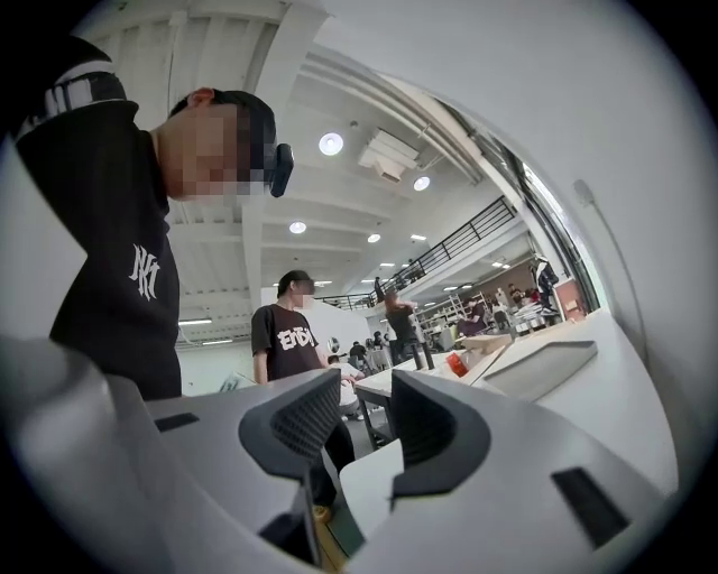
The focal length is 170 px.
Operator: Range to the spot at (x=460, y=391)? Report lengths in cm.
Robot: 6.4 cm
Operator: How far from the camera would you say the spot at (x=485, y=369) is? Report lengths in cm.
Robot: 66.6 cm
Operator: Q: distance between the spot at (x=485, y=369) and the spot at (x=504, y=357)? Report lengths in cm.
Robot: 17.1 cm
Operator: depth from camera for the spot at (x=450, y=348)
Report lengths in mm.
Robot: 3238 mm
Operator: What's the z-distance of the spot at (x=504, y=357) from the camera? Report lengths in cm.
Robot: 70.8 cm
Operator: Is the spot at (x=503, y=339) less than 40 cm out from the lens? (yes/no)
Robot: no
